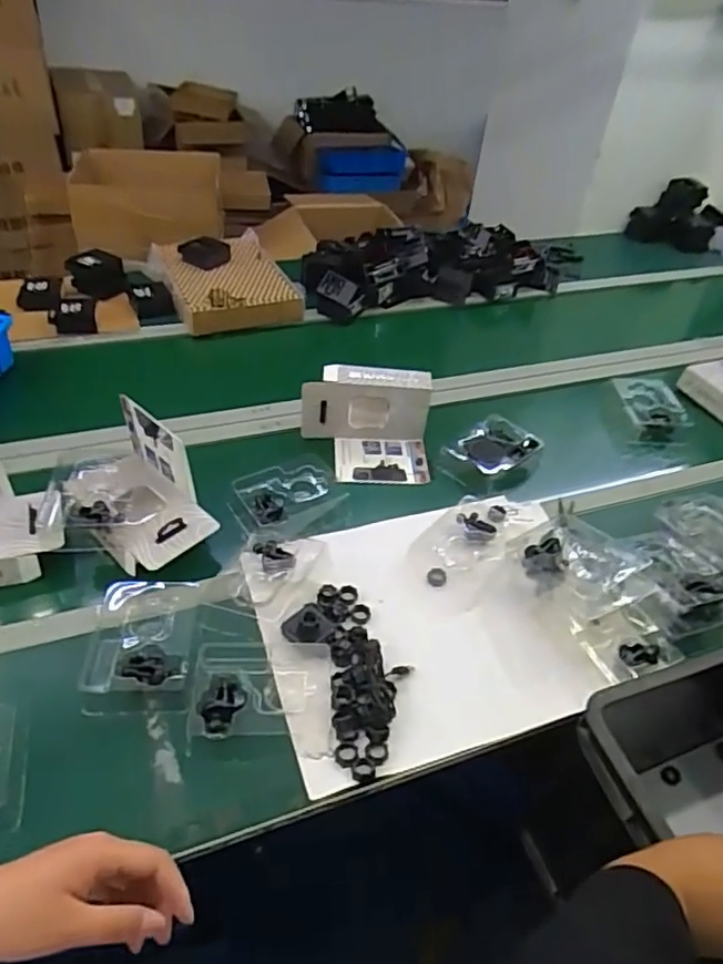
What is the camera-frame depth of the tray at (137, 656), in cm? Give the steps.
Opposite edges: (82, 664), (188, 664)
Actual span across the view ≈ 13.0 cm
Span in the image = 188 - 82 = 106 px
Focal length ≈ 640 px
Depth = focal length · actual span / span in the image = 640 · 13.0 / 106 = 78.5 cm
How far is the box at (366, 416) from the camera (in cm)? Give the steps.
Opposite edges: (301, 422), (427, 422)
Actual span across the view ≈ 21.7 cm
Span in the image = 427 - 301 = 126 px
Depth = focal length · actual span / span in the image = 640 · 21.7 / 126 = 110.2 cm
